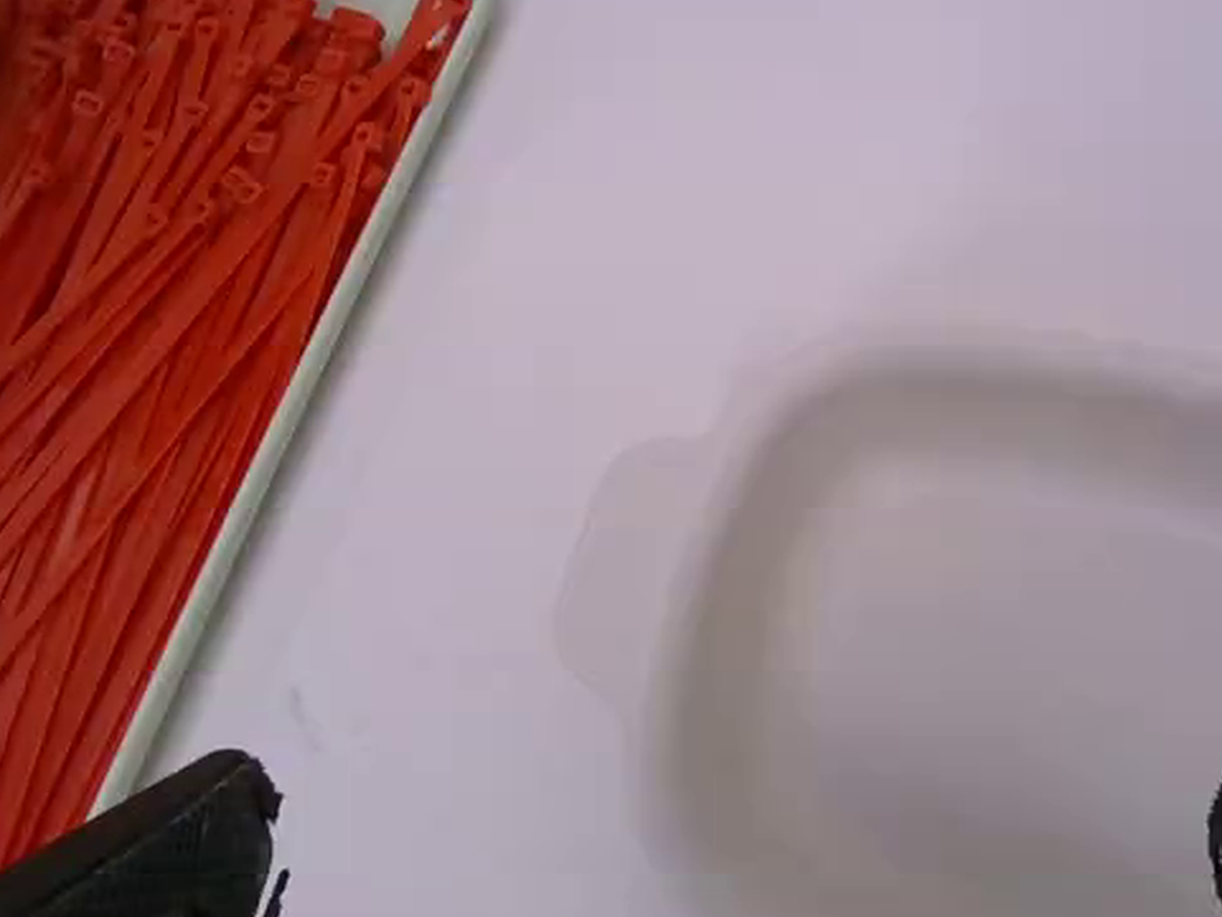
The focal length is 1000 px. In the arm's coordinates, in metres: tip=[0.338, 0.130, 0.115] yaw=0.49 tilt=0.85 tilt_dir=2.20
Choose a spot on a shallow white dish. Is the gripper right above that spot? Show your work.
Shallow white dish: at (1070, 633)
Where the gripper would land: (845, 825)
Gap right in the picture: about 0.056 m
Gap up in the picture: about 0.043 m
Picture right, in the arm's axes = (cos(yaw), sin(yaw)) = (cos(0.49), sin(0.49)) = (0.882, 0.471)
Picture up, in the arm's axes = (-sin(yaw), cos(yaw)) = (-0.471, 0.882)
Move = gap right * picture right + gap up * picture up = 0.056 * (0.882, 0.471) + 0.043 * (-0.471, 0.882) = (0.029, 0.064) m
New position = tip + move = (0.338, 0.130) + (0.029, 0.064) = (0.367, 0.194) m
Distance to move = sqrt(0.029^2 + 0.064^2) = 0.070 m
Lined up (within 0.02 m)? 0.070 >= 0.02, so no
